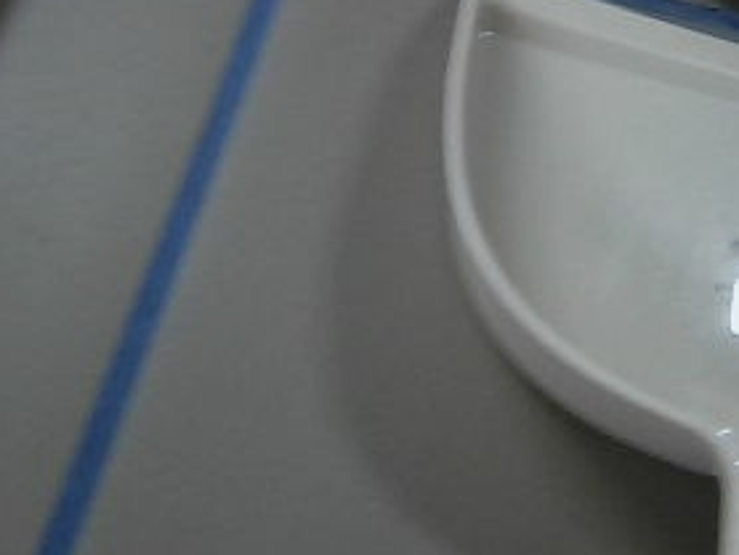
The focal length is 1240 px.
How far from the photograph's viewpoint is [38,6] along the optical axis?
16.48 inches

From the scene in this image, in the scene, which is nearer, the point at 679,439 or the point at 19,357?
the point at 679,439

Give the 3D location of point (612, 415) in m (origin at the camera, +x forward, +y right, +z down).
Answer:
(0.357, 0.070, 0.039)

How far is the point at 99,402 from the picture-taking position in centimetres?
37.0

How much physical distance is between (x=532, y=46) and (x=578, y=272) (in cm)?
8.6

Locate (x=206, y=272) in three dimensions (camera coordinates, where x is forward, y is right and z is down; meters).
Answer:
(0.388, -0.051, -0.002)

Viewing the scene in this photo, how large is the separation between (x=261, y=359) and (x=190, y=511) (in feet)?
0.160

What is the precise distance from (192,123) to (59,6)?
6.4cm

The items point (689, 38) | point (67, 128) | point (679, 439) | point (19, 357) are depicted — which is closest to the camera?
point (679, 439)

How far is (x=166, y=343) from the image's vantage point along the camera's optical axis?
0.378m

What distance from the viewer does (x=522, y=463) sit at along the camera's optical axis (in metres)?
0.374

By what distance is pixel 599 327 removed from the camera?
391mm

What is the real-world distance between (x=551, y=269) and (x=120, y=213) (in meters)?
0.138

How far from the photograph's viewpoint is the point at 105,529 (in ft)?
1.173

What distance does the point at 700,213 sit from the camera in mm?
409

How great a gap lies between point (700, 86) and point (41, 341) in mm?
236

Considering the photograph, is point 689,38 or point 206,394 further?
point 689,38

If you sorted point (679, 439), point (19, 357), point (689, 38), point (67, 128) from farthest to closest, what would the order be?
point (689, 38) → point (67, 128) → point (19, 357) → point (679, 439)

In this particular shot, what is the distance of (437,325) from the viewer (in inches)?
15.24

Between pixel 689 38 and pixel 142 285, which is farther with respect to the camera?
pixel 689 38

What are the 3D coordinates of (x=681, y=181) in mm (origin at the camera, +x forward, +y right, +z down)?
(413, 105, -32)

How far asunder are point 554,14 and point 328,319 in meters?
0.140

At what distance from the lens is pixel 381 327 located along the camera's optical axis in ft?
1.267
